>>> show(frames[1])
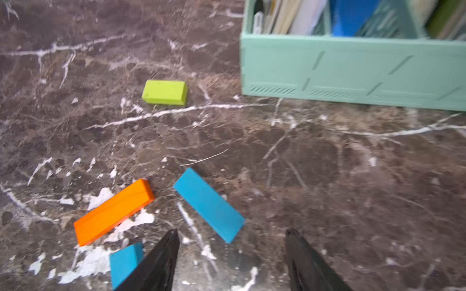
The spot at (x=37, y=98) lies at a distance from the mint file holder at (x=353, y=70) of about forty-seven centimetres.
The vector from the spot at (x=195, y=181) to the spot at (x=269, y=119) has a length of thirteen centimetres.
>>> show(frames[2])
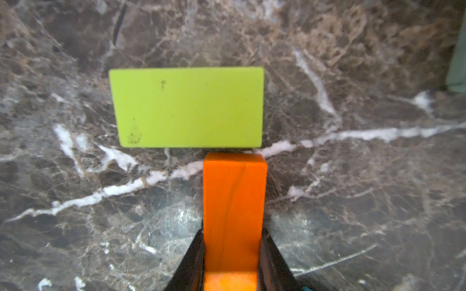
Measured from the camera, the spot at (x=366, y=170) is nine centimetres away.
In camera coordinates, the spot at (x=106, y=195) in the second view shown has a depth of nine centimetres.
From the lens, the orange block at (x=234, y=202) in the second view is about seven centimetres away.
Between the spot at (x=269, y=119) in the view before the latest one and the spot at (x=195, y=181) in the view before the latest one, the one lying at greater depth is the spot at (x=269, y=119) in the view before the latest one.
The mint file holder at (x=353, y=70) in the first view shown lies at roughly eighteen centimetres from the camera.
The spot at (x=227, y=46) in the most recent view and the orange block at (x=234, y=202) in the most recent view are seven centimetres apart.
